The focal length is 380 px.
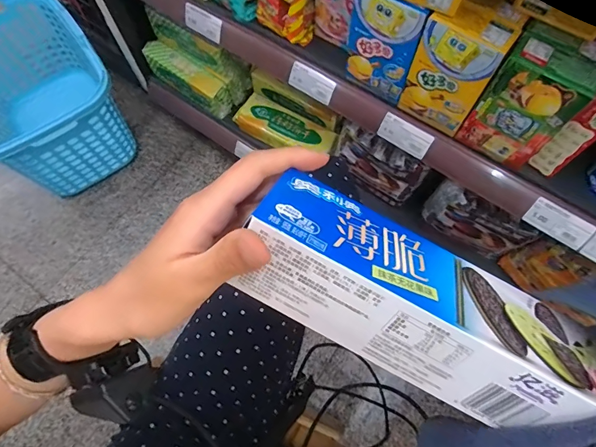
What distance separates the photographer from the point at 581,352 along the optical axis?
186 mm

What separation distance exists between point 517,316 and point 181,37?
0.82m

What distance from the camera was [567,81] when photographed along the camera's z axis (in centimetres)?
37.2

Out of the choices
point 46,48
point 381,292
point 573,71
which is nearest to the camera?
point 381,292

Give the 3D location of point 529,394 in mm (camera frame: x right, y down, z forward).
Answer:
(107, 79, 175)

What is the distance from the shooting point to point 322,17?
1.816 feet

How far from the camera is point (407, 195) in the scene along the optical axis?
727mm

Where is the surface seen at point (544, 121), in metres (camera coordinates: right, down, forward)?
(0.272, -0.112, 0.416)

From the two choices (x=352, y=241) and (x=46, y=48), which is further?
(x=46, y=48)

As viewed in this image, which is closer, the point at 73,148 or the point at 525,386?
the point at 525,386

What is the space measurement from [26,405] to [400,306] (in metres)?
0.30

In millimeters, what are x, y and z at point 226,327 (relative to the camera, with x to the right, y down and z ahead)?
(-73, 107, 388)

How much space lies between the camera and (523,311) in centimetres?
19.3

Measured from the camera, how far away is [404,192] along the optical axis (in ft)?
2.37

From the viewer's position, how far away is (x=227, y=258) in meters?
0.16

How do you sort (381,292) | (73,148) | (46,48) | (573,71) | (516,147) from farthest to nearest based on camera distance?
(46,48) > (73,148) > (516,147) > (573,71) > (381,292)

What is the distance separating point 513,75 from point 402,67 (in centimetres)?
13.4

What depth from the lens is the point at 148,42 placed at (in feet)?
2.79

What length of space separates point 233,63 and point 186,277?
72.4 cm

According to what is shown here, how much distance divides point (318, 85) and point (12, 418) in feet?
1.72

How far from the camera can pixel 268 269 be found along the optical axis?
0.593ft

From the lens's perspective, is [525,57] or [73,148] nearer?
[525,57]

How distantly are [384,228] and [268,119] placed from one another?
2.143ft
